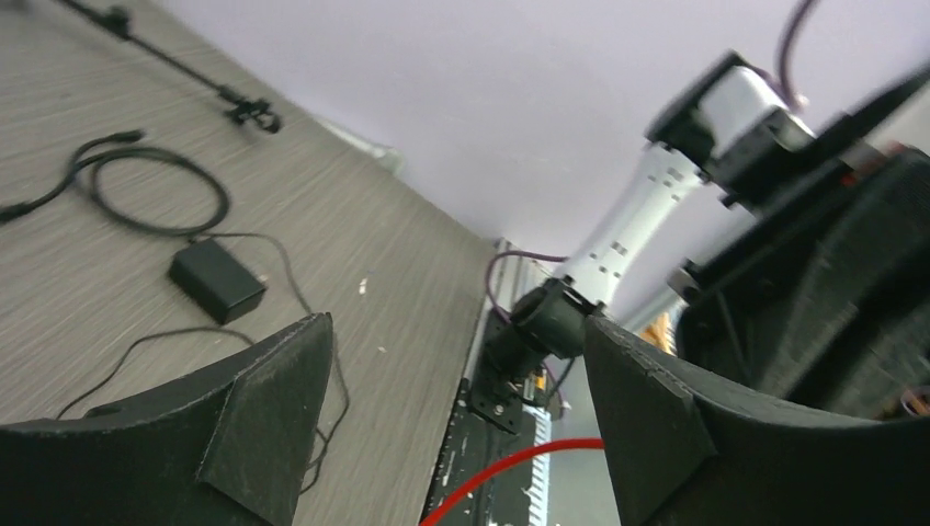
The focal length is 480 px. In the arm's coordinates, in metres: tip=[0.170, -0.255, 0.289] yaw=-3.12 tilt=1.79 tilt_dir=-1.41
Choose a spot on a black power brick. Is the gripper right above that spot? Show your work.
Black power brick: at (207, 273)
Where the gripper would land: below the picture
Offset right in the picture ~ -0.112 m
Offset up in the picture ~ 0.219 m
Picture right, in the arm's axes = (cos(yaw), sin(yaw)) = (cos(-3.12), sin(-3.12)) = (-1.000, -0.022)
Picture up, in the arm's axes = (-sin(yaw), cos(yaw)) = (0.022, -1.000)
Move = offset right * picture right + offset up * picture up = -0.112 * (-1.000, -0.022) + 0.219 * (0.022, -1.000) = (0.117, -0.217) m
Goal = tip + move = (0.170, -0.255) + (0.117, -0.217) = (0.287, -0.472) m
Length of the move = sqrt(0.117**2 + (-0.217)**2) = 0.247 m
Lined up (within 0.02 m)? 0.247 >= 0.02, so no
